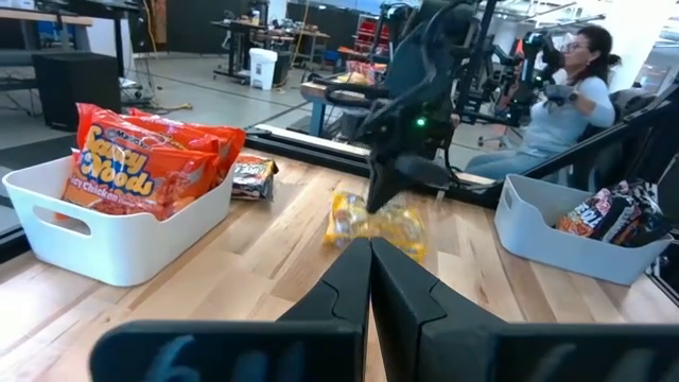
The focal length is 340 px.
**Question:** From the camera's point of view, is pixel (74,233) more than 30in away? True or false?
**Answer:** False

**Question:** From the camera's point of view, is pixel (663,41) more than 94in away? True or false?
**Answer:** True

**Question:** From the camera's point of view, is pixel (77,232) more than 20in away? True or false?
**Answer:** False

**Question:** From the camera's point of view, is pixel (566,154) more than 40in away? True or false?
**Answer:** False

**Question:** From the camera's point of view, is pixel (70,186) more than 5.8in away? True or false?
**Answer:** True

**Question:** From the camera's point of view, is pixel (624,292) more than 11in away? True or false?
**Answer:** True

